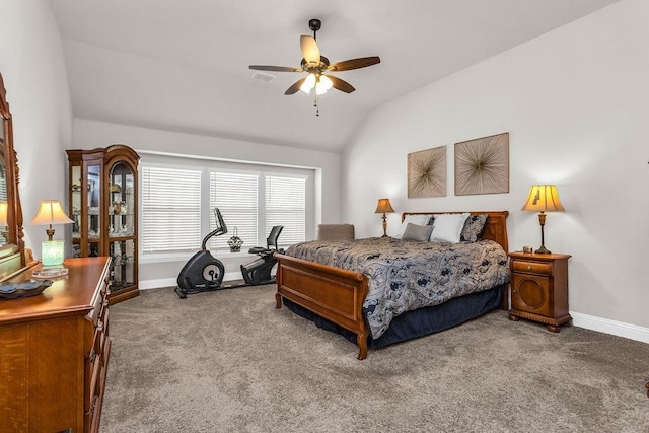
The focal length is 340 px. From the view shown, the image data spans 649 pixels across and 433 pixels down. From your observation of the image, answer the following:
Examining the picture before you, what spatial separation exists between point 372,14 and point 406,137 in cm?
242

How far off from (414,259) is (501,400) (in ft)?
4.16

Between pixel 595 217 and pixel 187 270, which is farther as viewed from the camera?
pixel 187 270

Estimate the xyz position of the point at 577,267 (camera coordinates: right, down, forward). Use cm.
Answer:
(263, 53, 356)

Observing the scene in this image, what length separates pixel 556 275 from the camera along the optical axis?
3.40 m

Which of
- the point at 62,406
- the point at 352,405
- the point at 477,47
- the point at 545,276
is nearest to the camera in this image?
the point at 62,406

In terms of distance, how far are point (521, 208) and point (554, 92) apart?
1.29m

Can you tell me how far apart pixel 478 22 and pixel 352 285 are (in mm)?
2996

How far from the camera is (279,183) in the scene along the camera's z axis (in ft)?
22.0

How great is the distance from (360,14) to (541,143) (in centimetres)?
243

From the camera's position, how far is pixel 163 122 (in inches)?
202

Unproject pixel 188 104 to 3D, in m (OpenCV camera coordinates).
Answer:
(-2.00, -1.63, 5.02)

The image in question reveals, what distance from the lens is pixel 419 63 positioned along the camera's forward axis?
4.44 meters

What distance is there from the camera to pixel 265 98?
5375 millimetres

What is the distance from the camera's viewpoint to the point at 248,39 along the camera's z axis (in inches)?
149

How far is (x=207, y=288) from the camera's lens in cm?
504

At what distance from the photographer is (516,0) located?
10.5 feet

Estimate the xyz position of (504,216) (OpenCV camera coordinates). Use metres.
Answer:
(2.17, 0.00, 4.13)

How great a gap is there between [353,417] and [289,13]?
3443 mm

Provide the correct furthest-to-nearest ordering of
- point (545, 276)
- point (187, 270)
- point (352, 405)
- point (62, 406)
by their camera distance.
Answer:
point (187, 270) > point (545, 276) > point (352, 405) > point (62, 406)

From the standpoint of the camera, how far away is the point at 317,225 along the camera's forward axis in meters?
6.48

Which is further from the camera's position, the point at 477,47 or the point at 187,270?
the point at 187,270

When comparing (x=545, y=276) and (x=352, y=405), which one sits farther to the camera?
(x=545, y=276)
